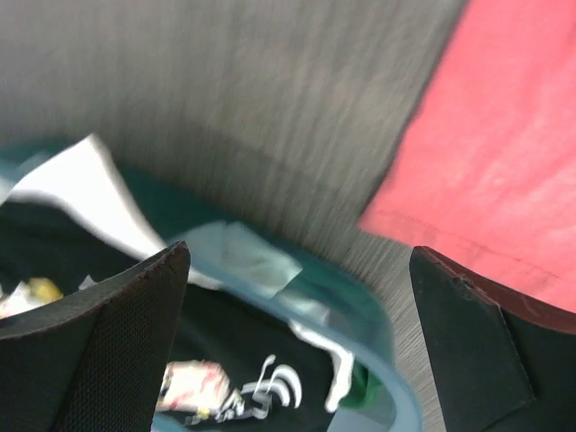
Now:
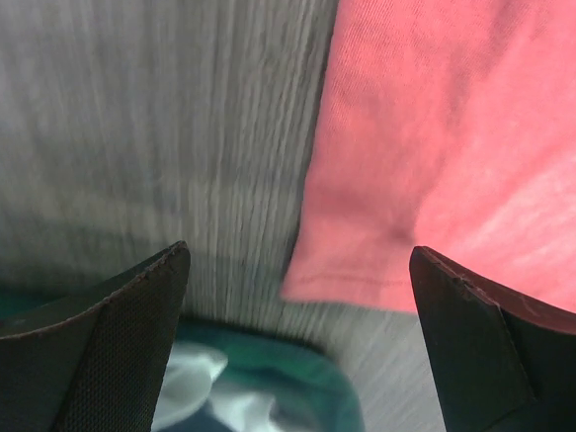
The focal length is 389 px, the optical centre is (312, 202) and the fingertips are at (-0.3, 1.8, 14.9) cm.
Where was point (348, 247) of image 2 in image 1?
[421, 193]
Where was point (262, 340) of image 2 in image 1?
[328, 265]
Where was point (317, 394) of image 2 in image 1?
[360, 321]
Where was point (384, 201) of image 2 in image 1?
[459, 158]
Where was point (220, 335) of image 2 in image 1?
[299, 251]
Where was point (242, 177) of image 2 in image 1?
[362, 118]
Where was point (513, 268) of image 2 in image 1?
[548, 240]
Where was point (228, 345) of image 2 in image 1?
[303, 260]
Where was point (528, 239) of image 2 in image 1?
[565, 215]
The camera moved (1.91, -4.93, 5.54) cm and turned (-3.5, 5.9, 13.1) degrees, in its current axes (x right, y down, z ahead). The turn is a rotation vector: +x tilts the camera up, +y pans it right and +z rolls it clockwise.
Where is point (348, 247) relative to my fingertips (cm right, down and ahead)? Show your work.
Same point in image 1: (421, 193)
Lens distortion: small
Corrected for the turn = (421, 193) rotated by (3.5, -5.9, -13.1) degrees = (372, 150)
Disparity in y = 150 - 247 = -97 px
Pixels from centre = 150 - 202 = -52 px
Depth = (focal length * move down - pixels from centre * move ahead) / disparity = (389 * (-4.93) - (-52) * 5.54) / (-97) = (-1917.77 - (-288.08)) / (-97) = -1629.69 / (-97) = 16.8 cm
Right of the camera = (x - centre x) * depth / focal length = (348 - 312) * 16.8 / 389 = 1.6 cm
Down from the camera = (y - centre y) * depth / focal length = (247 - 202) * 16.8 / 389 = 1.9 cm
From the fingertips = (right, down, depth) - fingertips = (1.6, 1.9, 16.8) - (-0.3, 1.8, 14.9) = (1.9, 0.1, 1.9) cm
If I closed now, would that point be between the fingertips? maybe
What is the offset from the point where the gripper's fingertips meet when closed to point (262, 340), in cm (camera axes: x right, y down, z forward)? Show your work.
Same point in image 1: (328, 265)
Lens distortion: small
Corrected for the turn = (328, 265) rotated by (3.5, -5.9, -13.1) degrees = (299, 240)
Disparity in y = 240 - 340 = -100 px
Pixels from centre = 240 - 202 = 38 px
Depth = (focal length * move down - pixels from centre * move ahead) / disparity = (389 * (-4.93) - 38 * 5.54) / (-100) = (-1917.77 - 210.52) / (-100) = -2128.29 / (-100) = 21.3 cm
Right of the camera = (x - centre x) * depth / focal length = (262 - 312) * 21.3 / 389 = -2.7 cm
Down from the camera = (y - centre y) * depth / focal length = (340 - 202) * 21.3 / 389 = 7.6 cm
From the fingertips = (right, down, depth) - fingertips = (-2.7, 7.6, 21.3) - (-0.3, 1.8, 14.9) = (-2.4, 5.8, 6.4) cm
If I closed now, would that point be between the fingertips? no
